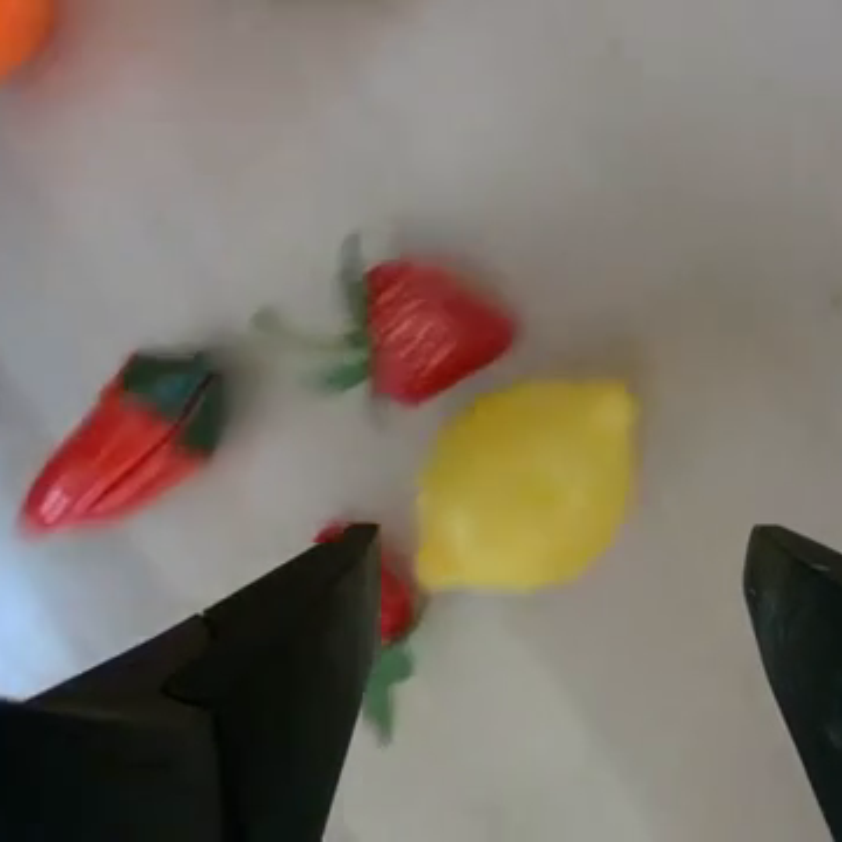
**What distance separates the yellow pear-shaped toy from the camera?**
150 mm

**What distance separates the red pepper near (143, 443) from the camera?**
178 mm

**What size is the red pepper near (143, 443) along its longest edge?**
57 mm

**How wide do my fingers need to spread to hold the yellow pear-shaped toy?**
44 mm

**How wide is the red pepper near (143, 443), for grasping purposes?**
26 mm

